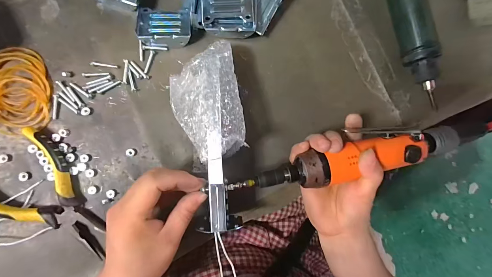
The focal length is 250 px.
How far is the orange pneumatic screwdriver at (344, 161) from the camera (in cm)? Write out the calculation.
Edges: (225, 187), (438, 145)
Actual span across the view: about 22.6 cm
Span in the image = sqrt((438 - 225)^2 + (187 - 145)^2) = 217 px
Distance = focal length * actual span / span in the image = 250 * 22.6 / 217 = 26.0 cm
